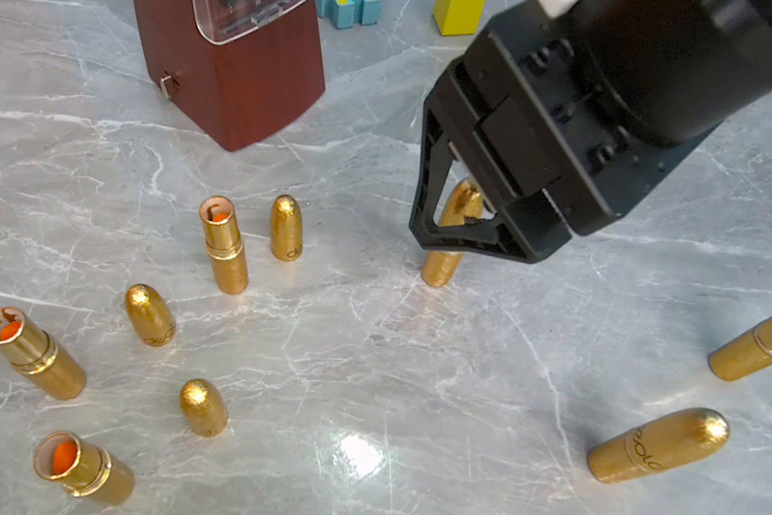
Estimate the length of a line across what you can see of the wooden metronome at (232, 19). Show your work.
Real span ≈ 11.7 cm
Opposite edges: (139, 32), (314, 8)
Span in pixels = sqrt((314 - 139)^2 + (32 - 8)^2) = 177 px
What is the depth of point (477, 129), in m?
0.156
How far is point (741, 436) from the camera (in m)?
0.253
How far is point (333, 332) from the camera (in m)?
0.263
